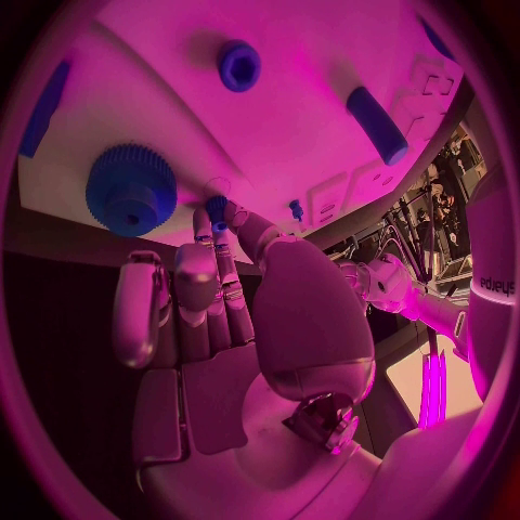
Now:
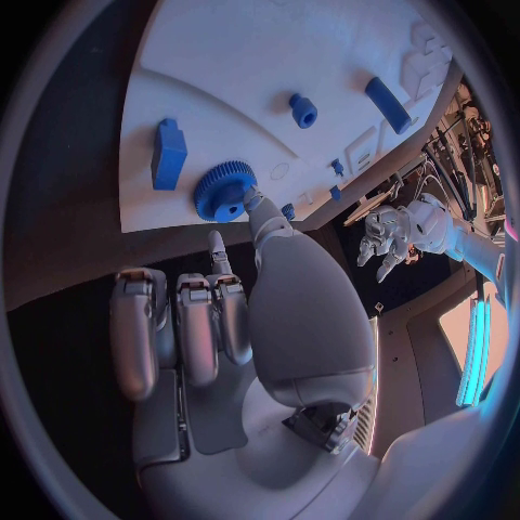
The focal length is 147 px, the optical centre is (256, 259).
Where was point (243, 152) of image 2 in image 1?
[156, 136]
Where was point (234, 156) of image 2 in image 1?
[143, 138]
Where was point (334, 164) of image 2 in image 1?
[292, 205]
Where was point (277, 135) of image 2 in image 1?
[201, 114]
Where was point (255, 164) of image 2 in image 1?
[177, 163]
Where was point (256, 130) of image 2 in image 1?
[176, 104]
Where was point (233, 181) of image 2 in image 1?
[134, 175]
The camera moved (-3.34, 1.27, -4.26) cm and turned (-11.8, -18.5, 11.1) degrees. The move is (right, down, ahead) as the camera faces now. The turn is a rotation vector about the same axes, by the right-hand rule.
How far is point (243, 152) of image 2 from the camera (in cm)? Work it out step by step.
In image 1: (156, 136)
Lens distortion: too large to triangulate
Depth by eye ~ 10.3 cm
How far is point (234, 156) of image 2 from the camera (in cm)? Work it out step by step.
In image 1: (143, 138)
Lens distortion: too large to triangulate
Depth by eye ~ 10.3 cm
